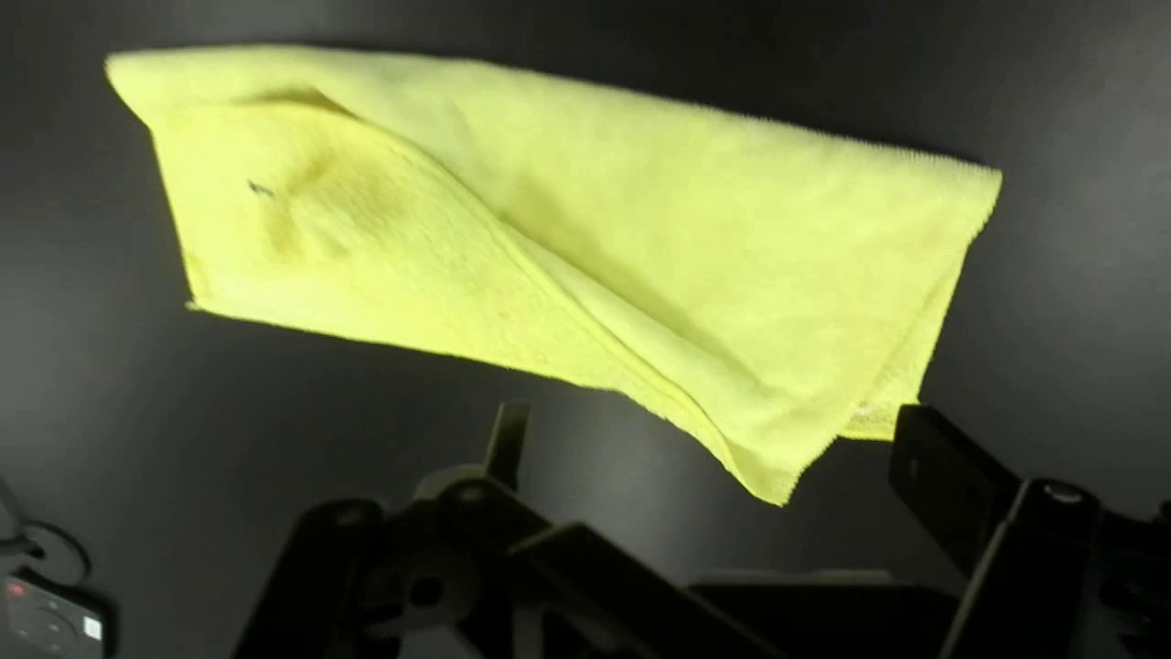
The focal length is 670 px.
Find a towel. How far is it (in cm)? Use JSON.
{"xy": [660, 238], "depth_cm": 29.2}
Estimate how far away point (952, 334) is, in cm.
28.6
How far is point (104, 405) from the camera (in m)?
0.42
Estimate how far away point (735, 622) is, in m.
0.08
